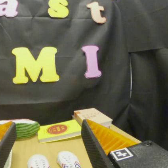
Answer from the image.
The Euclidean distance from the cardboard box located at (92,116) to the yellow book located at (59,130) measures 244 millimetres.
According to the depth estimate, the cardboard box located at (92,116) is 843 millimetres from the camera.
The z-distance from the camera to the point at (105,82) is 1145 millimetres.
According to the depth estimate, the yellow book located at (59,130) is 731 millimetres from the camera.
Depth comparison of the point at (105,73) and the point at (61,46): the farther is the point at (105,73).
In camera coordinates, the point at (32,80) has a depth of 869 millimetres.
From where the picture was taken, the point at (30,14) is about 791 millimetres away.
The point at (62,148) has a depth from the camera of 618 millimetres.
